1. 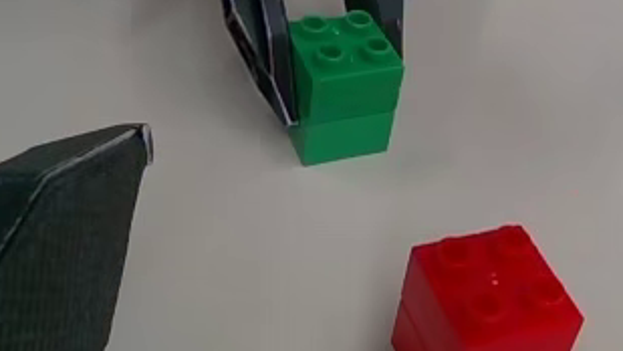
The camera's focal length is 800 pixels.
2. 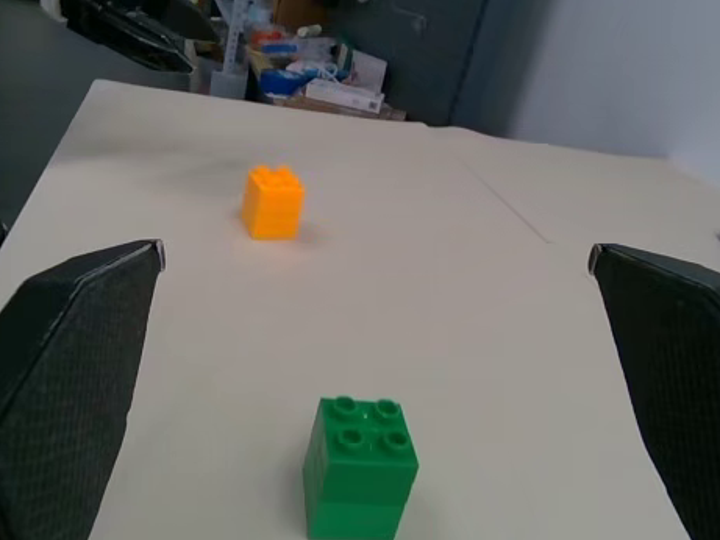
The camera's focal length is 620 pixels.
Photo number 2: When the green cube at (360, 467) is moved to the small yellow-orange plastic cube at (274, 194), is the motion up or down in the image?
Up

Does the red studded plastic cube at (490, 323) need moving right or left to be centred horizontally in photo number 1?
Left

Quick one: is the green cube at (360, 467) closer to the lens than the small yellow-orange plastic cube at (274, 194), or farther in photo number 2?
Closer

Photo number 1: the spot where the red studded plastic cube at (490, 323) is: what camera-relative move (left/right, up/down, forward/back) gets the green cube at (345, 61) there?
Right 3.5 cm, then down 6.1 cm, then back 7.0 cm

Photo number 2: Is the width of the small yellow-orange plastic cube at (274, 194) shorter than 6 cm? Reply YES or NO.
YES

